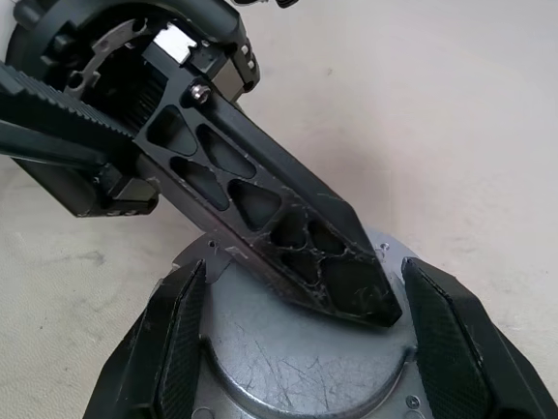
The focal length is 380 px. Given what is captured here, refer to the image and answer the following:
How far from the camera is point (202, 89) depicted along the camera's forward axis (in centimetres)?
9.1

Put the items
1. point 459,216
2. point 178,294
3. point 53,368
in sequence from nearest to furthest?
point 178,294 → point 53,368 → point 459,216

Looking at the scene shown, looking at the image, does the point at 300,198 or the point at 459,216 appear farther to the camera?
the point at 459,216

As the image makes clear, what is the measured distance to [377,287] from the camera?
0.093 m

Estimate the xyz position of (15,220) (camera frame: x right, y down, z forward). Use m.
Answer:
(-0.111, 0.004, 0.155)

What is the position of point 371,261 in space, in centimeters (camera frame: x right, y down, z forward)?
(2.2, 1.2, 9.1)

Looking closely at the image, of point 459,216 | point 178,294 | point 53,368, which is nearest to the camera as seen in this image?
point 178,294

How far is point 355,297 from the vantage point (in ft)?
0.307

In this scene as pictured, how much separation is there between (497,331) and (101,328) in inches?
4.59

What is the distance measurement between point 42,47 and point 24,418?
0.102m

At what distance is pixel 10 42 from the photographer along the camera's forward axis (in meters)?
0.085

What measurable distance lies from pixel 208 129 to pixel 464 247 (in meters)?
0.110

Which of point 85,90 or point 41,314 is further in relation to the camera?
point 41,314

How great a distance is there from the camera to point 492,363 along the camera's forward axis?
0.068 meters

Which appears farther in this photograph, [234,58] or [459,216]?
[459,216]

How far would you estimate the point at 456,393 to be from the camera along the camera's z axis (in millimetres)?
73

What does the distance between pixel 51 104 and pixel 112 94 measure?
0.028 metres

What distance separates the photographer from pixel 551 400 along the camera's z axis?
0.063 metres

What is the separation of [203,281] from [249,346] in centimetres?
2.0

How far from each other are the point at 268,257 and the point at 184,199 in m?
0.026

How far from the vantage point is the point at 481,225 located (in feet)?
0.518

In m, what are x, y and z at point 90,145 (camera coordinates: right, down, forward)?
(-0.042, -0.014, 0.083)

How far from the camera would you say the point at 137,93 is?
0.096 meters
